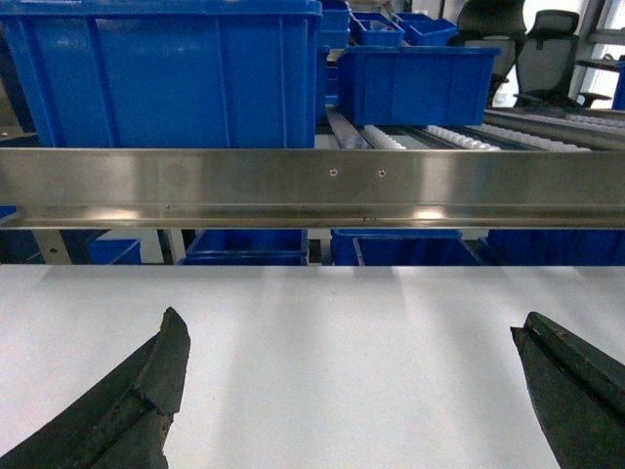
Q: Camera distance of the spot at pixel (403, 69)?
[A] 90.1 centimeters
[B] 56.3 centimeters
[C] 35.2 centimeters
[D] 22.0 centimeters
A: [A] 90.1 centimeters
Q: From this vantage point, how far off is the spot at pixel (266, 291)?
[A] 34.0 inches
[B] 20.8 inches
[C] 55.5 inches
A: [B] 20.8 inches
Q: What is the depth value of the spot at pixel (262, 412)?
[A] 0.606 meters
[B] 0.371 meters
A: [B] 0.371 meters
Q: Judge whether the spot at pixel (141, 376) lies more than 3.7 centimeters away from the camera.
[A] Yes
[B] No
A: [A] Yes
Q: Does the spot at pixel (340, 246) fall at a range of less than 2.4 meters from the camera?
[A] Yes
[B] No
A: [A] Yes
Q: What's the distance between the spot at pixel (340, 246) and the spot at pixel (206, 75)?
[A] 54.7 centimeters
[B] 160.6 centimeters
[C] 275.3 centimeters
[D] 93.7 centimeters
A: [D] 93.7 centimeters
